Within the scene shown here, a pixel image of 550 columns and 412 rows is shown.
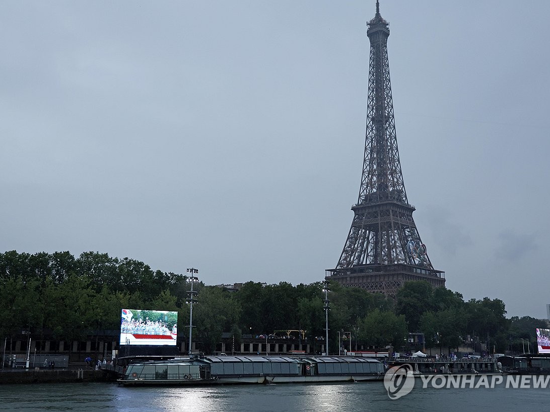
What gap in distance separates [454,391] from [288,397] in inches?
1022

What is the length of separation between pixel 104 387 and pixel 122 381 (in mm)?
2218

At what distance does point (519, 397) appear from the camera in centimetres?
7099

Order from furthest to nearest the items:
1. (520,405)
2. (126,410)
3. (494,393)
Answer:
(494,393)
(520,405)
(126,410)

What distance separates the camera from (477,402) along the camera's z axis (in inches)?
2508

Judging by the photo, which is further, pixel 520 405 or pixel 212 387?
pixel 212 387

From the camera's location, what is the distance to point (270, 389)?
239 feet

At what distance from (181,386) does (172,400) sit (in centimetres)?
1612

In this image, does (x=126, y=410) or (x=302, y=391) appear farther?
(x=302, y=391)

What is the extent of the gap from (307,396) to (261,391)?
23.5ft

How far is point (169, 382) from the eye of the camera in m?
75.1

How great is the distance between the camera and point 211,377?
78.4 metres

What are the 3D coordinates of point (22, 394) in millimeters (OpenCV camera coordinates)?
(-24641, 18442, 60934)

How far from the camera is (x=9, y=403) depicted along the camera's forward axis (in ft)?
176

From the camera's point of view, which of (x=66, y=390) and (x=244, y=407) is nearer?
(x=244, y=407)

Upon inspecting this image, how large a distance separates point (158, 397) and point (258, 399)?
9.81m

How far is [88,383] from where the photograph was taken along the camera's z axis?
78226 mm

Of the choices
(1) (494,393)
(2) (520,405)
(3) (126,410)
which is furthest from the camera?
(1) (494,393)

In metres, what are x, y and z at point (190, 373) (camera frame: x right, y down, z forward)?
(-10.41, 20.71, 77.22)

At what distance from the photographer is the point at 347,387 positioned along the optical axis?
7983 centimetres

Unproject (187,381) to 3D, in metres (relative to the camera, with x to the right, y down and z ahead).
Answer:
(-10.56, 21.20, 75.65)

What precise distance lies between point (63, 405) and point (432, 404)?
34.7 meters

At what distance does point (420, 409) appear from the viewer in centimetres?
5746
